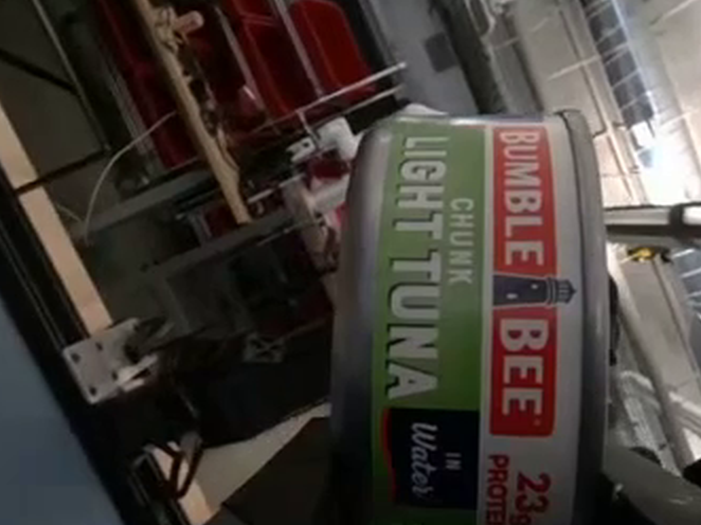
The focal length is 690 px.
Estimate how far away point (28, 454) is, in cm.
45.1
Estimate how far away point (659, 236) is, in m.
3.095
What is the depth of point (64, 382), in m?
0.531
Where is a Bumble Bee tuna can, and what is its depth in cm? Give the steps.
Pixel: (469, 367)
Opposite edges: (333, 350), (606, 362)
Apparent size = sqrt((606 - 333)^2 + (362 - 350)^2) = 273 px
Actual size ≈ 3.4 cm
Distance from the camera = focal length * actual size / apparent size = 690 * 3.4 / 273 = 8.6 cm
